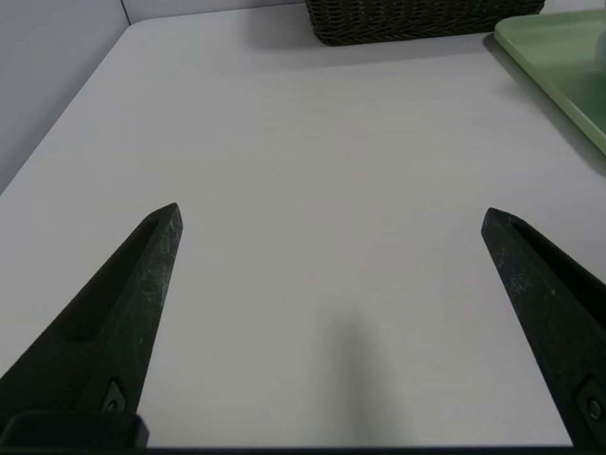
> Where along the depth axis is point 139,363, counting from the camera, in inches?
3.4 inches
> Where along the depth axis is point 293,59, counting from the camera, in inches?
16.8 inches
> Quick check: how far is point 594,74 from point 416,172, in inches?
8.1 inches
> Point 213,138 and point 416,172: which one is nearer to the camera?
point 416,172
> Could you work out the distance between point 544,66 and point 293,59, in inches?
9.3 inches
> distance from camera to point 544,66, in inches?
14.2 inches
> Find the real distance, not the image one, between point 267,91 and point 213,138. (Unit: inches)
3.3 inches
